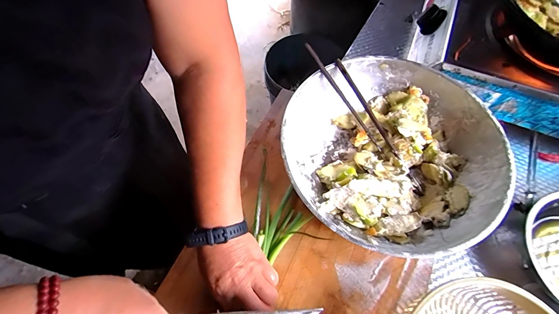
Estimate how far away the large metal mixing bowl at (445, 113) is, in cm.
45.4
